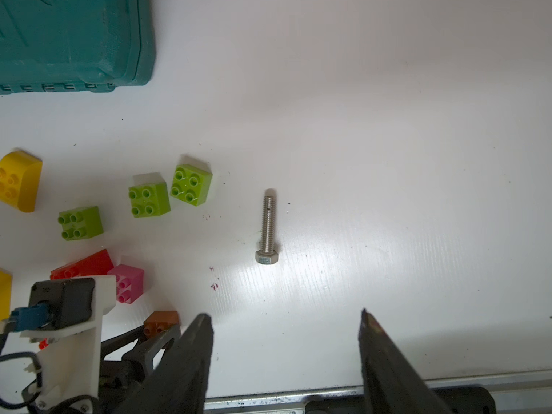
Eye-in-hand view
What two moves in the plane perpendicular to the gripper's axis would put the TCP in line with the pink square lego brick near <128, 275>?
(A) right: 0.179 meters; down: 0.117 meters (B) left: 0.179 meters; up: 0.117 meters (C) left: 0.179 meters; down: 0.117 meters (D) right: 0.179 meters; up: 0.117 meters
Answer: (C)
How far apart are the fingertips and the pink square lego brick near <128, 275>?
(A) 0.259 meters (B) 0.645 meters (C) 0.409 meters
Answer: (A)
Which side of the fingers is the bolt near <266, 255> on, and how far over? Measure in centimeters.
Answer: Left: 1.8 centimeters.
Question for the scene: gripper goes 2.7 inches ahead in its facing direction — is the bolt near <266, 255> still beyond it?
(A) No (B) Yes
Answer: (B)
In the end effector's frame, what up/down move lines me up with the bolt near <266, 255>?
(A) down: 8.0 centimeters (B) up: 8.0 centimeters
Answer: (A)
